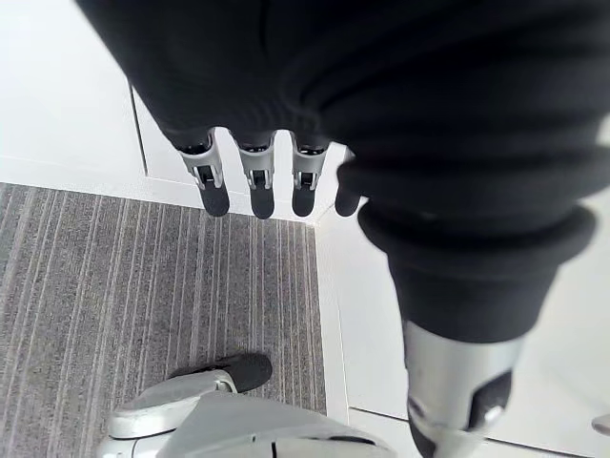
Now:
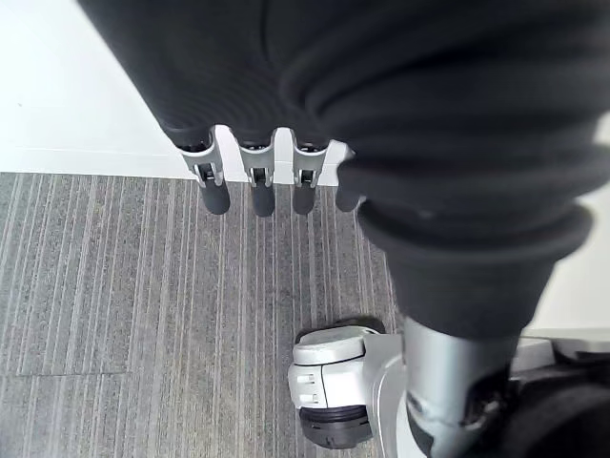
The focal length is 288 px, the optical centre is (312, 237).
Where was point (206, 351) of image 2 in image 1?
[43, 399]
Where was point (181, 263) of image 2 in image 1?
[25, 288]
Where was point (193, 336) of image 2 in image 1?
[28, 380]
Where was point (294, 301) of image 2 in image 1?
[170, 336]
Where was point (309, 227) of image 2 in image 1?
[198, 253]
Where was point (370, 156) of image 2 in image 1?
on the gripper
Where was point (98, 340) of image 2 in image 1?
out of view
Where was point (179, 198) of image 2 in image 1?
[37, 210]
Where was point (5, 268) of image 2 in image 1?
out of view
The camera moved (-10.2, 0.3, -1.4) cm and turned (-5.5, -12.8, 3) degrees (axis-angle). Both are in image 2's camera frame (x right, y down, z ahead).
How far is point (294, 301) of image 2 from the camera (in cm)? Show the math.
Match in image 1: (170, 336)
Lens distortion: small
Without the rotation = (170, 336) rotated by (5.5, 12.8, -3) degrees = (250, 305)
Parallax in x = 250 - 294 = -44 px
Pixels from centre = 250 - 312 = -62 px
Depth = (focal length * move right - pixels from centre * move ahead) / parallax = (288 * (-10.2) - (-62) * (-1.4)) / (-44) = (-2937.6 - 86.8) / (-44) = -3024.4 / (-44) = 68.7 cm
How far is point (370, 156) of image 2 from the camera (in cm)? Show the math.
Match in image 1: it moves with the camera, so can't triangulate
Depth by eye ≈ 6.9 cm
